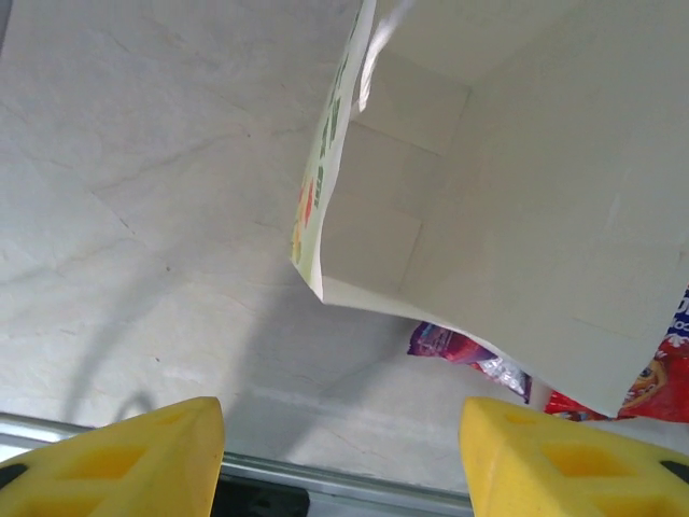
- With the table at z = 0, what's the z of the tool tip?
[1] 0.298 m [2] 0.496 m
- [1] 0.298 m
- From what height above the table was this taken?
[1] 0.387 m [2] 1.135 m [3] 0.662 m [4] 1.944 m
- [1] 0.387 m
